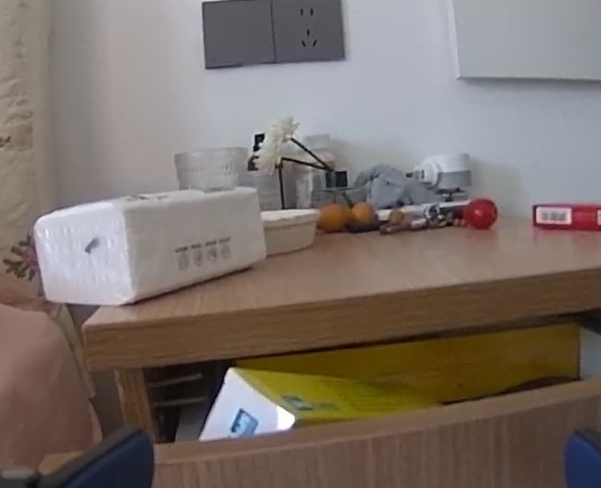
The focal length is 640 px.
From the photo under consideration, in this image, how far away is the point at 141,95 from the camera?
0.73 meters

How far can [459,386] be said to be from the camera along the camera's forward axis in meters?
0.44

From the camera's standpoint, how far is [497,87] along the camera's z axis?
0.79 m

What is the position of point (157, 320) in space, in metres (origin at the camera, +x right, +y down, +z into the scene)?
(-0.072, 0.037, 0.309)

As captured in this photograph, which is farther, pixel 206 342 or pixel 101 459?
pixel 206 342

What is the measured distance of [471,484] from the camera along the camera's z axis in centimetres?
21.7

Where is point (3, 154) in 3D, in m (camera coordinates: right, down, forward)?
(-0.302, -0.093, 0.591)

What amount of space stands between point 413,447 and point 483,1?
689mm

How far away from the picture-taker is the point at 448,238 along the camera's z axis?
20.67 inches

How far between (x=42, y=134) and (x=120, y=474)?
1.930 feet

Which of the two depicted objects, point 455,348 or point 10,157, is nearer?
point 455,348

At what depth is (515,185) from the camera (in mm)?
804

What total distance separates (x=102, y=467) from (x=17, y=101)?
58.4cm

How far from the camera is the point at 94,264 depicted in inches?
13.94

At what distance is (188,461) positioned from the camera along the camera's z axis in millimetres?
205

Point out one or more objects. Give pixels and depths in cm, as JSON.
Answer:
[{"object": "open drawer", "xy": [500, 470], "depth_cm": 21.8}]

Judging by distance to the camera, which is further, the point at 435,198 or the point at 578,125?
the point at 578,125

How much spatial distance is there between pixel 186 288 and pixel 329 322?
0.11 meters
